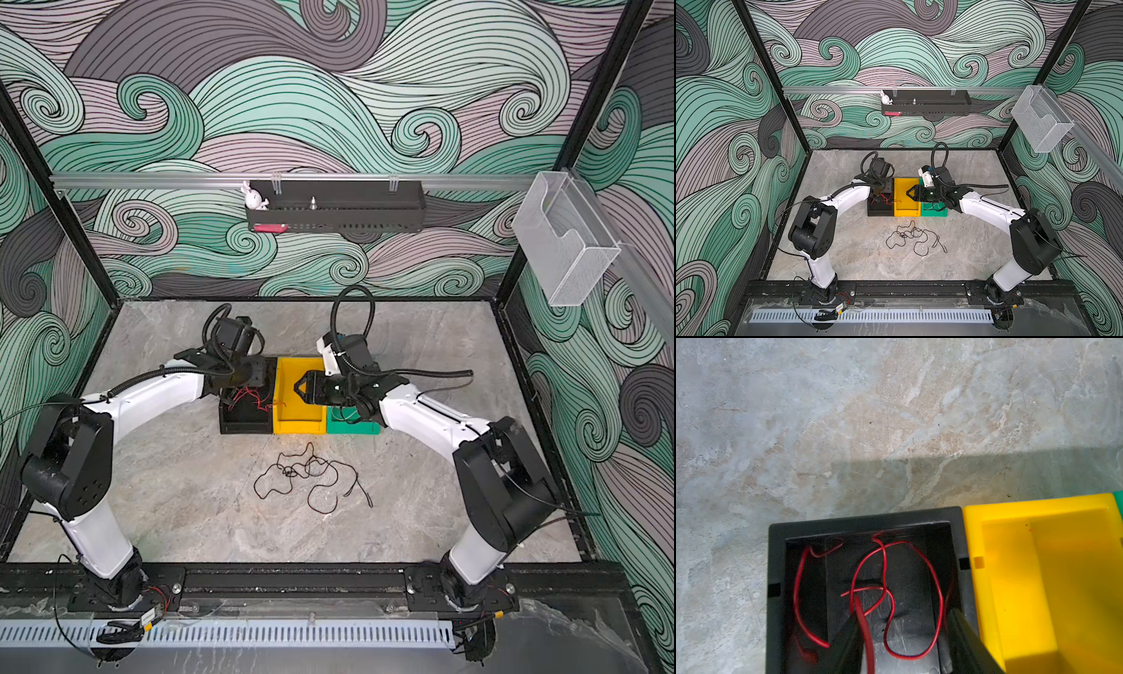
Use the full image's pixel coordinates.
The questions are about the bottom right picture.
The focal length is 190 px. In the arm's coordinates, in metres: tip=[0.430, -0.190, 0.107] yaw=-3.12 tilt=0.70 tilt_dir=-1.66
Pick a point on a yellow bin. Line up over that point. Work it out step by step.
Yellow bin: at (1037, 504)
Going straight down, the gripper lands at: (894, 587)
Offset right in the image ≈ 0.096 m
Offset up in the image ≈ 0.059 m
Image right, in the arm's axes = (cos(yaw), sin(yaw)) = (cos(-3.12), sin(-3.12)) = (-1.000, -0.022)
Image up, in the arm's axes = (-sin(yaw), cos(yaw)) = (0.022, -1.000)
Move = offset right · image right + offset up · image up = 0.096 · (-1.000, -0.022) + 0.059 · (0.022, -1.000) = (-0.095, -0.061) m
New position = tip + move = (0.430, -0.190) + (-0.095, -0.061) = (0.335, -0.251) m
Length of the move = √((-0.095)² + (-0.061)²) = 0.113 m
Already lined up (within 0.02 m)? 0.113 ≥ 0.02, so no
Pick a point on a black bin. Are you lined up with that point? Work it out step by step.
Black bin: at (860, 521)
Going straight down, the gripper lands at: (894, 587)
Offset right in the image ≈ -0.025 m
Offset up in the image ≈ 0.048 m
Image right, in the arm's axes = (cos(yaw), sin(yaw)) = (cos(-3.12), sin(-3.12)) = (-1.000, -0.022)
Image up, in the arm's axes = (-sin(yaw), cos(yaw)) = (0.022, -1.000)
Move = offset right · image right + offset up · image up = -0.025 · (-1.000, -0.022) + 0.048 · (0.022, -1.000) = (0.026, -0.047) m
New position = tip + move = (0.430, -0.190) + (0.026, -0.047) = (0.456, -0.237) m
Length of the move = √(0.026² + (-0.047)²) = 0.054 m
Lined up (within 0.02 m)? 0.054 ≥ 0.02, so no
